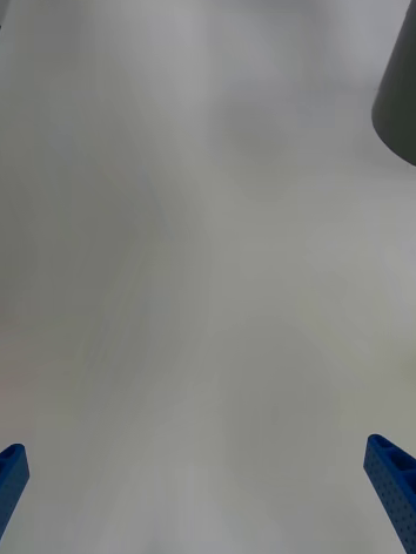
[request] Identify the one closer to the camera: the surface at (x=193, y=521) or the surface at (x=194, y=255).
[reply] surface at (x=193, y=521)
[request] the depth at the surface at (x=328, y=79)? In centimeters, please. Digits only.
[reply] 61
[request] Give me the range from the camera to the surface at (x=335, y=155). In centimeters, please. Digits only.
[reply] 53
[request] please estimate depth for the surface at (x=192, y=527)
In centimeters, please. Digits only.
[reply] 29
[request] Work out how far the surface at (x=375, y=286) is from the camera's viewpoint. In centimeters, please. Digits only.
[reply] 43
